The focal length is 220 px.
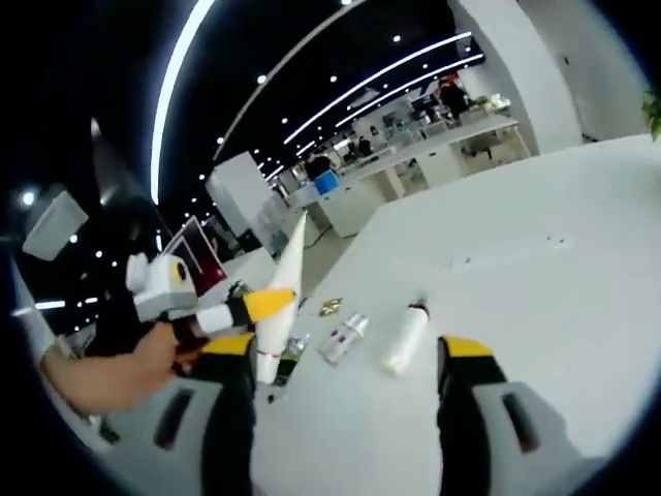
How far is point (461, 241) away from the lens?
494 millimetres

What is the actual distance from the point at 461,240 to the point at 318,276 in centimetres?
230.6

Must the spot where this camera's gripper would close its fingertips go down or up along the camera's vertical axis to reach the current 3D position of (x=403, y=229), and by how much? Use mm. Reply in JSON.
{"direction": "up", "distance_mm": 98}

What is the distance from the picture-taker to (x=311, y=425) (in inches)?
10.52

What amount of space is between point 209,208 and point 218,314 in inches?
228.75

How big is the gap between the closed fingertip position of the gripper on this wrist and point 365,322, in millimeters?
316

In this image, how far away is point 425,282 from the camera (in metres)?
0.450

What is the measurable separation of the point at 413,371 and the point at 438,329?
0.285 ft

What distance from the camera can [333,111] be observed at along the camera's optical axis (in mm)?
4786

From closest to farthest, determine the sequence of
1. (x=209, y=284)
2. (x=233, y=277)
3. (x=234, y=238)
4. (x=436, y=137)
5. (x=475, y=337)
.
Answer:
(x=475, y=337), (x=209, y=284), (x=233, y=277), (x=436, y=137), (x=234, y=238)

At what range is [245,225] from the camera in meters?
4.533

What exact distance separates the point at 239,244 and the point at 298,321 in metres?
4.969

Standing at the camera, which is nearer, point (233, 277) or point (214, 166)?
point (233, 277)

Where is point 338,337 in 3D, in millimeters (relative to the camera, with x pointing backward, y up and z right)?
(-409, -193, -13)

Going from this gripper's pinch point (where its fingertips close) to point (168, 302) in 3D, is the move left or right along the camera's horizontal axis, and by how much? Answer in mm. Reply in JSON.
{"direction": "left", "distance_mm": 182}

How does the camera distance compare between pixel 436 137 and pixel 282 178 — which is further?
pixel 282 178

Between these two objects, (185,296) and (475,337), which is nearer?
(185,296)

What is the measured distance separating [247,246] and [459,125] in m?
5.013

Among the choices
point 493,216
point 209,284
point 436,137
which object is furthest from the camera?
point 436,137

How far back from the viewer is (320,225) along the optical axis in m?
4.203

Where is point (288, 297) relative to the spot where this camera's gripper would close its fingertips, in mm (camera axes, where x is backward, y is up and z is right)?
(-68, 3, -64)

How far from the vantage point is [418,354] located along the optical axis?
0.304 metres

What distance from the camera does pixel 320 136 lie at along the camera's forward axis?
506.1cm

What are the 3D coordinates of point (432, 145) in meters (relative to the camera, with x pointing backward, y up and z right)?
(-2.184, 1.122, 1.010)

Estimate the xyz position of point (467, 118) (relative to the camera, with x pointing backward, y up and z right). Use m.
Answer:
(-2.380, 1.786, 1.766)

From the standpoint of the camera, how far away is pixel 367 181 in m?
2.722

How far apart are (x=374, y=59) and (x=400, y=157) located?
286.3 centimetres
